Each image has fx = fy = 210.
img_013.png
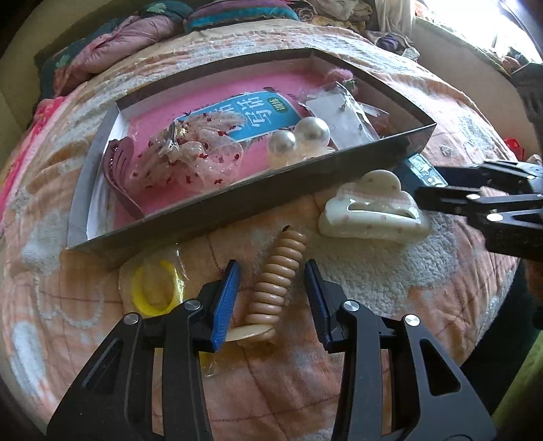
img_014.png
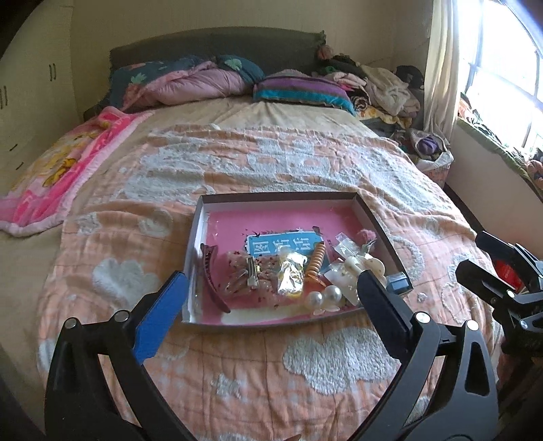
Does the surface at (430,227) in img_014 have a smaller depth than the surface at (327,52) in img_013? No
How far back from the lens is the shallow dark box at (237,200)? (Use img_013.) 0.109 metres
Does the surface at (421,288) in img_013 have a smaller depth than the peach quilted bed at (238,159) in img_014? Yes
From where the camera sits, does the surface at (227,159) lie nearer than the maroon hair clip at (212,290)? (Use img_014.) No
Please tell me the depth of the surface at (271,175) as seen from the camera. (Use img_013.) 0.102 metres
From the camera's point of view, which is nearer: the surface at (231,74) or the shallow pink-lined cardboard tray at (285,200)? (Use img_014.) The shallow pink-lined cardboard tray at (285,200)
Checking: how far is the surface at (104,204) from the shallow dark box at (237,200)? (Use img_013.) 0.129 metres
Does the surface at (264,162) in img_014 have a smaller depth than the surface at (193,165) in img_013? No
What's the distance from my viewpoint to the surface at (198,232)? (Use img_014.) 0.314 metres
